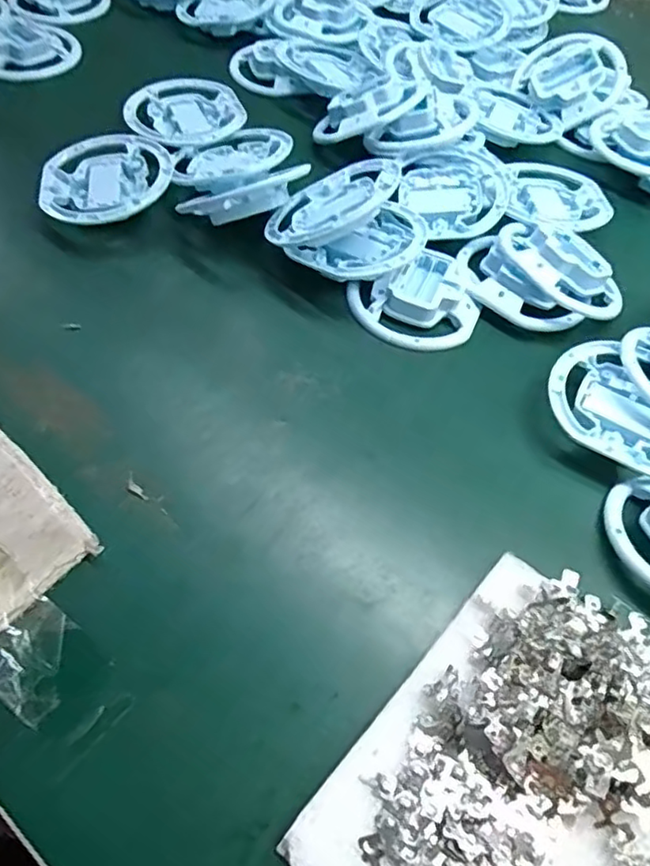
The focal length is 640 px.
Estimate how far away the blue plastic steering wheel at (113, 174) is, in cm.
50.9
